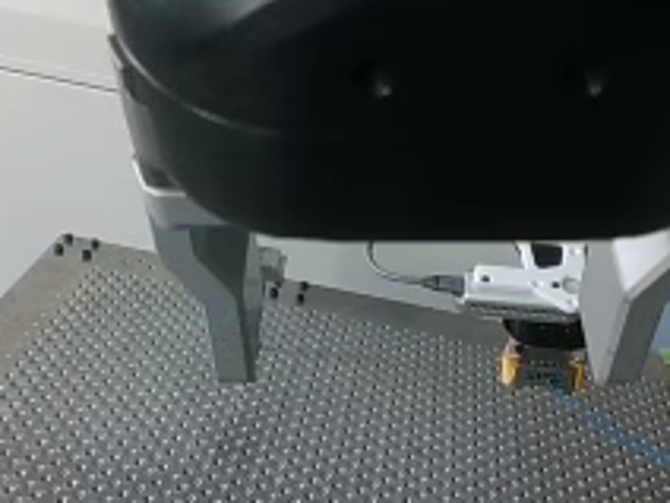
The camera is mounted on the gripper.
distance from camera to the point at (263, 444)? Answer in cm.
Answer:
81.6
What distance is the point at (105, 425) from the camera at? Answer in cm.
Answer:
80.5
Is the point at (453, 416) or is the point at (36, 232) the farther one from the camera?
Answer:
point at (36, 232)
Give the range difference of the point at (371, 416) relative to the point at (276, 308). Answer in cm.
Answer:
-15.4
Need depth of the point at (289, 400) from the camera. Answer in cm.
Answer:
88.0
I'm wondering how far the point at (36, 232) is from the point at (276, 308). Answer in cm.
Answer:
75.1
